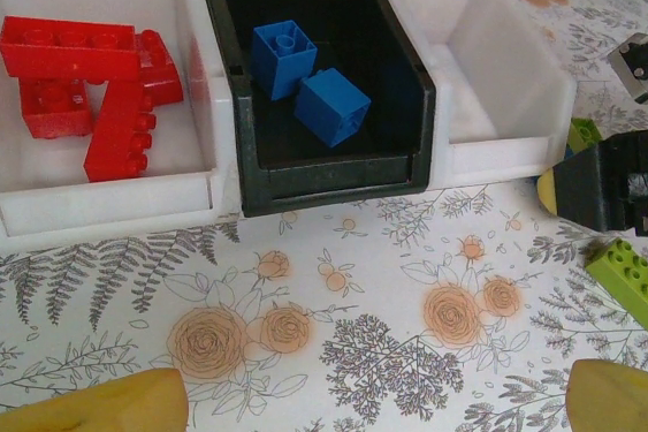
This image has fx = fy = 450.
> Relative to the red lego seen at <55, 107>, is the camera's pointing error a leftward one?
no
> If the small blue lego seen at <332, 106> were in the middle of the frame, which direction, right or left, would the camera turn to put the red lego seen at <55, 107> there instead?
left
